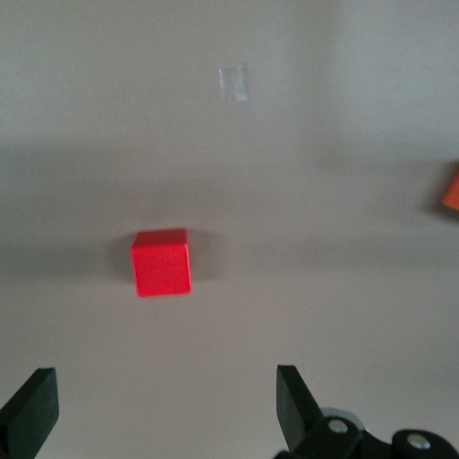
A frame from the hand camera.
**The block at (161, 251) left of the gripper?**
yes

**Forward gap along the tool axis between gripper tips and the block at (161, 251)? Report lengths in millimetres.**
159mm or so.

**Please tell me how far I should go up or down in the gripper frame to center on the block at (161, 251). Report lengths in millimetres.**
Go 34mm up.

